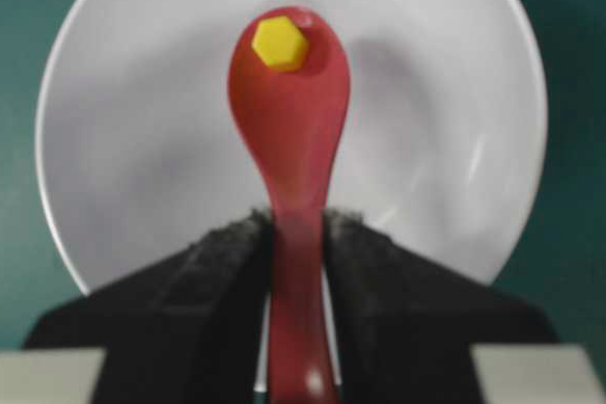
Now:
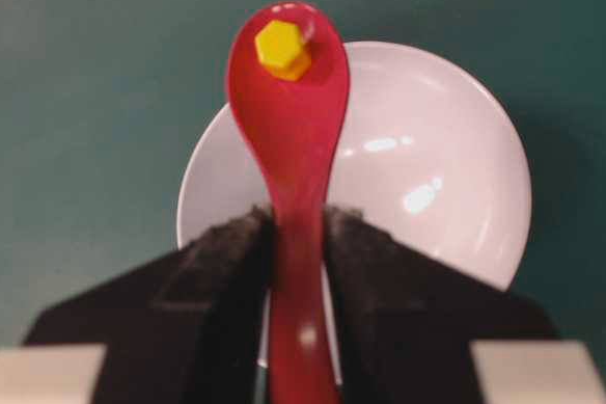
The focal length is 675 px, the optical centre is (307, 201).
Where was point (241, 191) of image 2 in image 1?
[135, 95]
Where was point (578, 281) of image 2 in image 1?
[585, 222]
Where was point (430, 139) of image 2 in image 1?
[400, 23]
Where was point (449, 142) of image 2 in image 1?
[428, 31]
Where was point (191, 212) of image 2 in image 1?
[58, 134]
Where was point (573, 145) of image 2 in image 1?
[594, 32]
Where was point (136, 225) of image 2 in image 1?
[7, 126]
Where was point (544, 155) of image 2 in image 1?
[553, 44]
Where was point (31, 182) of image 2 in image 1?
out of view
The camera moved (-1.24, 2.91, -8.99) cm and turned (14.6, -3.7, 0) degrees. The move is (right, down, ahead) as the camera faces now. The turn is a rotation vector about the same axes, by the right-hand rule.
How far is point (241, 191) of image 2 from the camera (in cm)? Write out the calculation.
Match in image 1: (135, 95)
Lens distortion: small
Corrected for the turn = (135, 95) rotated by (-14.6, 3.7, 0) degrees = (182, 268)
Shift in y = 268 − 191 = 77 px
Pixels from centre = 268 − 201 = 67 px
Depth = (focal length × move down − pixels from centre × move ahead) / shift = (675 × 2.91 − 67 × (-8.99)) / 77 = (1964.25 − (-602.33)) / 77 = 2566.58 / 77 = 33.3 cm
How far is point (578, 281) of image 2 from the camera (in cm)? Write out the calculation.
Match in image 1: (585, 222)
Lens distortion: small
Corrected for the turn = (585, 222) rotated by (-14.6, 3.7, 0) degrees = (651, 403)
Shift in y = 403 − 281 = 122 px
Pixels from centre = 403 − 201 = 202 px
Depth = (focal length × move down − pixels from centre × move ahead) / shift = (675 × 2.91 − 202 × (-8.99)) / 122 = (1964.25 − (-1815.98)) / 122 = 3780.23 / 122 = 31.0 cm
